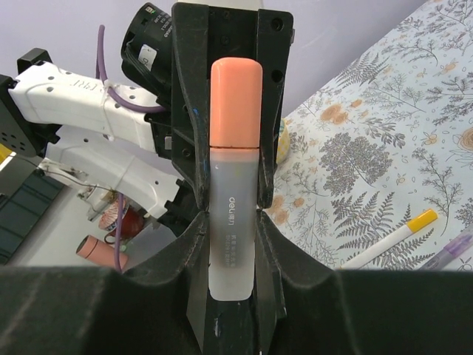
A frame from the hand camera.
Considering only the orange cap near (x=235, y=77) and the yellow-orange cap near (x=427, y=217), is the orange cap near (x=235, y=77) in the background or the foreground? the foreground
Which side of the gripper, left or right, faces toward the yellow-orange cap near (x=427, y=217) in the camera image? right
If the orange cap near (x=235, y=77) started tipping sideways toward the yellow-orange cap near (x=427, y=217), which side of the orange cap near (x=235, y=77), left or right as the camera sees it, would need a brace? right
